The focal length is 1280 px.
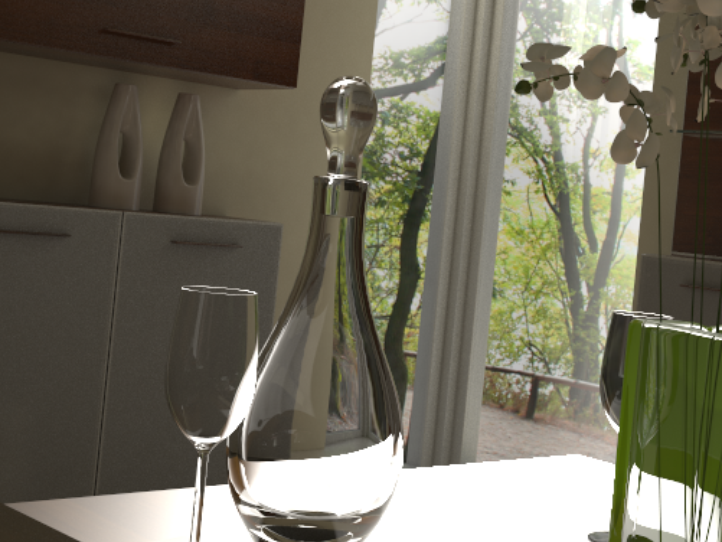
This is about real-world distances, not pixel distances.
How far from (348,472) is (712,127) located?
3364 mm

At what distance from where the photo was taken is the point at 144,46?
380cm

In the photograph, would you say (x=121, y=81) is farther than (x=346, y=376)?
Yes

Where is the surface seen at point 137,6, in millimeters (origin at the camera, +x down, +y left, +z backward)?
(-779, 657, -3766)

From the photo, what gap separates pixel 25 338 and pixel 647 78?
2357mm

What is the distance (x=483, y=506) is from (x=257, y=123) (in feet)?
10.5

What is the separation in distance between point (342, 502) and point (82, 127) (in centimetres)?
318

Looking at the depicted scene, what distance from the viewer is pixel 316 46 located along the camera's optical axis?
460cm

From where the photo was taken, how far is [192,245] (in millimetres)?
3970

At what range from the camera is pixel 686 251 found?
4232 millimetres

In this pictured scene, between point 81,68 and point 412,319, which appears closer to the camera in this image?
point 81,68

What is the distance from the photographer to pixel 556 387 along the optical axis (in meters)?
4.88

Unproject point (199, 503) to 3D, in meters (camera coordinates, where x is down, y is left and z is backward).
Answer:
(0.19, 0.13, -1.07)

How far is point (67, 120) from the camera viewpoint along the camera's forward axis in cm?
404

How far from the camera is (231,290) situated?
109cm

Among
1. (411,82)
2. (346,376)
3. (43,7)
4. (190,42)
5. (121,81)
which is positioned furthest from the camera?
(411,82)

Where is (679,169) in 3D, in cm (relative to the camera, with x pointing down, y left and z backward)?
(-34, -108, -426)

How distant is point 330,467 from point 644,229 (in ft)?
11.5

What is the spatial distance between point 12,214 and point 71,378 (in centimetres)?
51

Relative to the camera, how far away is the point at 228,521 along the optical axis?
4.18ft

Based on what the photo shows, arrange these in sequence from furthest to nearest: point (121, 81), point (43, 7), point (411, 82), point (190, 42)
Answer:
point (411, 82) → point (121, 81) → point (190, 42) → point (43, 7)

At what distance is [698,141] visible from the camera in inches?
166

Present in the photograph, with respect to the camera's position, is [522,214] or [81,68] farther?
[522,214]
